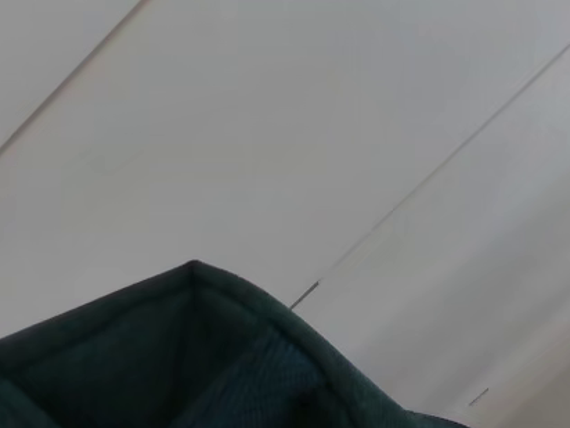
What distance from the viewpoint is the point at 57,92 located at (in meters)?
0.404

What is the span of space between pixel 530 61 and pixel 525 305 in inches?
21.43

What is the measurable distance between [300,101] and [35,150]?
17.6cm

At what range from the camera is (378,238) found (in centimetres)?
73.0

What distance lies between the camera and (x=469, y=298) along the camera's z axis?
98.7 centimetres

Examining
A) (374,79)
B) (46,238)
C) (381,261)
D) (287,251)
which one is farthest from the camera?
(381,261)

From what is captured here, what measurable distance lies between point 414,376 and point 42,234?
70.2 cm

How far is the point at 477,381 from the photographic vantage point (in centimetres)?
127.9

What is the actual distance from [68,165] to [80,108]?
38mm

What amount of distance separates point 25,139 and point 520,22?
374 mm

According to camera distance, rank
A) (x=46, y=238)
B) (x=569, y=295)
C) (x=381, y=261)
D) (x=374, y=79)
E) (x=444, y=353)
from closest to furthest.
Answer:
(x=46, y=238)
(x=374, y=79)
(x=381, y=261)
(x=444, y=353)
(x=569, y=295)

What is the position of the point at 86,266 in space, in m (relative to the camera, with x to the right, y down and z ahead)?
(-0.123, 0.033, 0.514)

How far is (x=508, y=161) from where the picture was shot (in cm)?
77.7

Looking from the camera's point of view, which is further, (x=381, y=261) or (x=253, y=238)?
(x=381, y=261)

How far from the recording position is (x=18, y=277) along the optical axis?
484 millimetres

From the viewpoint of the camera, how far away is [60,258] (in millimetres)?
494

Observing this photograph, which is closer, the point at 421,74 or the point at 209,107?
the point at 209,107

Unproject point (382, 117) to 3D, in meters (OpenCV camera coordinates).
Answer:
(0.068, -0.068, 0.596)

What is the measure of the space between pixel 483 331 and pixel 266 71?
722 mm

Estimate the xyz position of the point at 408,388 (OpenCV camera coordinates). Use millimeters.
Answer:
(158, 224, 1097)

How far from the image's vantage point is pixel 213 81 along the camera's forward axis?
46.5cm

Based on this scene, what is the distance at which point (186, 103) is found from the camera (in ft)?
1.521

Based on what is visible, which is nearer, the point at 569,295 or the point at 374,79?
the point at 374,79
